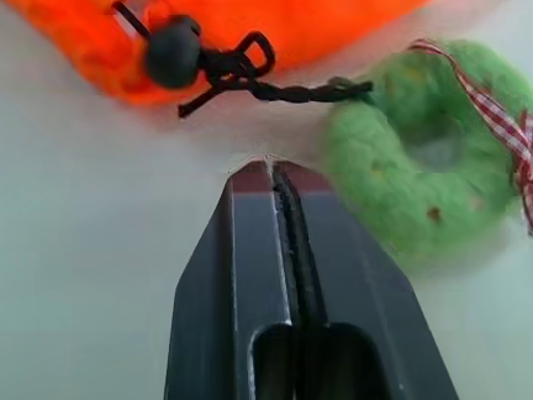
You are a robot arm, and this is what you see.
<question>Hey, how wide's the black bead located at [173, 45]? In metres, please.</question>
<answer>0.014 metres</answer>
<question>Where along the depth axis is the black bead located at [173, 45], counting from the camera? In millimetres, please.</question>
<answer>124 millimetres</answer>
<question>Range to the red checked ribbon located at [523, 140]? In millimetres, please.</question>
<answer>126 millimetres</answer>
